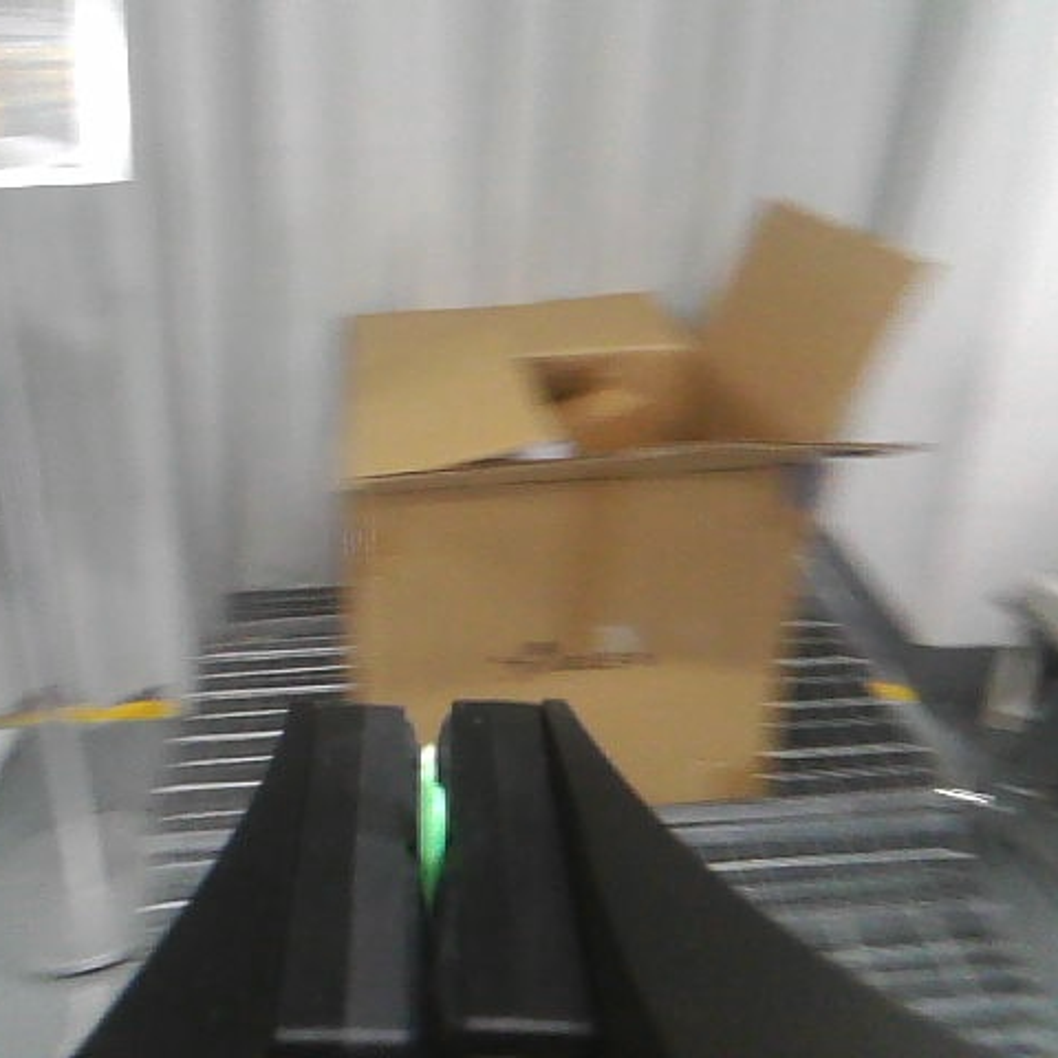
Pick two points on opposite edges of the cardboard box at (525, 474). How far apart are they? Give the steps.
Actual span ≈ 47.7 cm
Edge pixels: (346, 447), (806, 517)
Span in the image = sqrt((806 - 346)^2 + (517 - 447)^2) = 465 px
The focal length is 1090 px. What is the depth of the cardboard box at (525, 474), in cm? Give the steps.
Distance from the camera = focal length * actual span / span in the image = 1090 * 47.7 / 465 = 111.8 cm
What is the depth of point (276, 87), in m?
1.508
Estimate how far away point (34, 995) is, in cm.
131.0
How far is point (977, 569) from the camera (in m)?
1.697
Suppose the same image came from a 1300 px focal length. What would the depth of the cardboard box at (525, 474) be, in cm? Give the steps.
Distance from the camera = focal length * actual span / span in the image = 1300 * 47.7 / 465 = 133.4 cm
